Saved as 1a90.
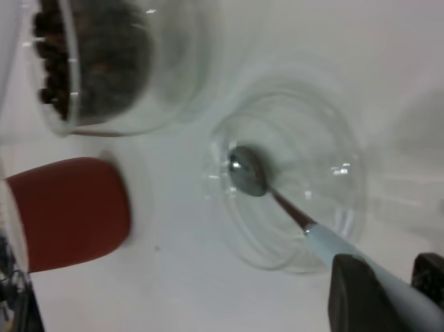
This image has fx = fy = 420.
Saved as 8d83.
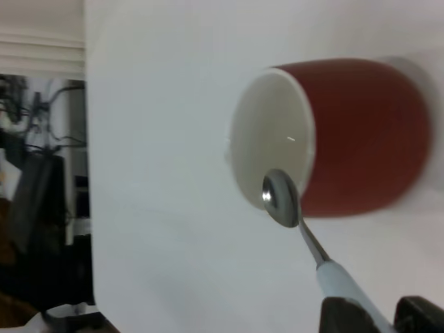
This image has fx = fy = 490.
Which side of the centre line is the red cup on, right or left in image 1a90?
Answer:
left
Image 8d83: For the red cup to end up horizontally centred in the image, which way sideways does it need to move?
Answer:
left
